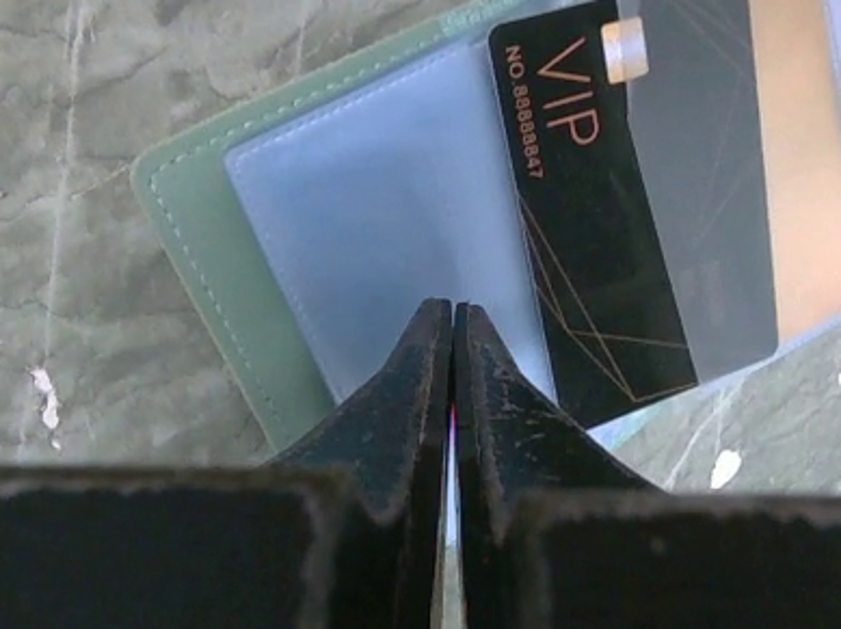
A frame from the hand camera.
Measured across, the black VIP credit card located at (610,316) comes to 1 in.
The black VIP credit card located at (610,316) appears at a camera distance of 7 in.
